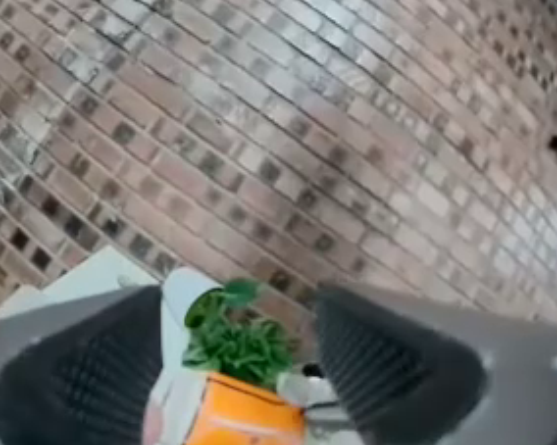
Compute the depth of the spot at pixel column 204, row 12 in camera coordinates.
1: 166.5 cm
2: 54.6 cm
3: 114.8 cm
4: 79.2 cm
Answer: 2
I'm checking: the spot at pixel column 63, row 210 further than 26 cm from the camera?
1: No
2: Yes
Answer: 2
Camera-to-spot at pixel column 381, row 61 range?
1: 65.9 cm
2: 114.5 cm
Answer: 1
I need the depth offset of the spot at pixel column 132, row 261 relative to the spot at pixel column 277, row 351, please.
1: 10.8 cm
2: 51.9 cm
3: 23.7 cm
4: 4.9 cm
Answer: 1
